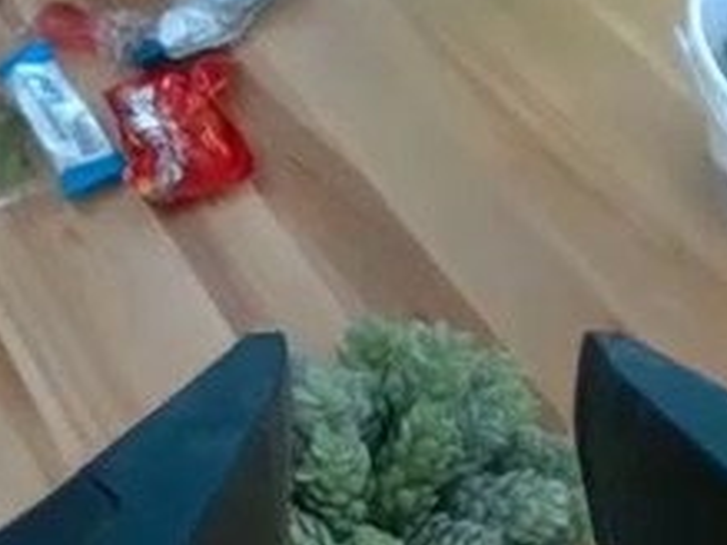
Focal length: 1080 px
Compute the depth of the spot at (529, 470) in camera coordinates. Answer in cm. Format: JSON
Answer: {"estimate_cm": 31.1}
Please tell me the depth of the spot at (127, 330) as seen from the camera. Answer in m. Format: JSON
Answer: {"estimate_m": 0.479}
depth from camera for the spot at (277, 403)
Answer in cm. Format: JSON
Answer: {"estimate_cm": 9.3}
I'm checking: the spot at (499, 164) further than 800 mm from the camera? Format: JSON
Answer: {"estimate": false}
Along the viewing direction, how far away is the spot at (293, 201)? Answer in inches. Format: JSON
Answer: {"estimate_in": 19.3}
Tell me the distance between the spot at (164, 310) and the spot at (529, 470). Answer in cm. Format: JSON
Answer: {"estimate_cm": 21.9}
